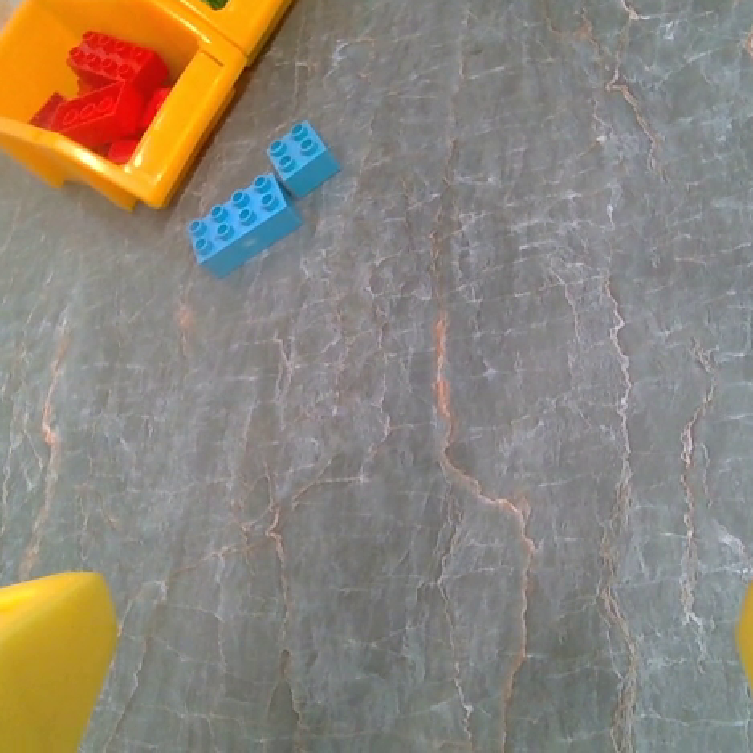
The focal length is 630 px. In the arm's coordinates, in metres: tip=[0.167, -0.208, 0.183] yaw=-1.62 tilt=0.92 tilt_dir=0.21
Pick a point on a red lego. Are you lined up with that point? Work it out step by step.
Red lego: at (100, 118)
Where the gripper would land if lowered vertically: (579, 630)
Offset right in the picture ≈ -0.266 m
Offset up in the picture ≈ 0.313 m
Picture right, in the arm's axes = (cos(yaw), sin(yaw)) = (cos(-1.62), sin(-1.62)) = (-0.049, -0.999)
Picture up, in the arm's axes = (-sin(yaw), cos(yaw)) = (0.999, -0.049)
Move = offset right × picture right + offset up × picture up = -0.266 × (-0.049, -0.999) + 0.313 × (0.999, -0.049) = (0.326, 0.250) m
New position = tip + move = (0.167, -0.208) + (0.326, 0.250) = (0.493, 0.042) m
Distance to move = √(0.326² + 0.250²) = 0.411 m
Lined up (within 0.02 m)? 0.411 ≥ 0.02, so no
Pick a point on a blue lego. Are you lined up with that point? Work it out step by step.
Blue lego: at (304, 162)
Where the gripper would land if lowered vertically: (579, 630)
Offset right in the picture ≈ -0.127 m
Offset up in the picture ≈ 0.255 m
Picture right, in the arm's axes = (cos(yaw), sin(yaw)) = (cos(-1.62), sin(-1.62)) = (-0.049, -0.999)
Picture up, in the arm's axes = (-sin(yaw), cos(yaw)) = (0.999, -0.049)
Move = offset right × picture right + offset up × picture up = -0.127 × (-0.049, -0.999) + 0.255 × (0.999, -0.049) = (0.261, 0.114) m
New position = tip + move = (0.167, -0.208) + (0.261, 0.114) = (0.428, -0.094) m
Distance to move = √(0.261² + 0.114²) = 0.285 m
Lined up (within 0.02 m)? 0.285 ≥ 0.02, so no
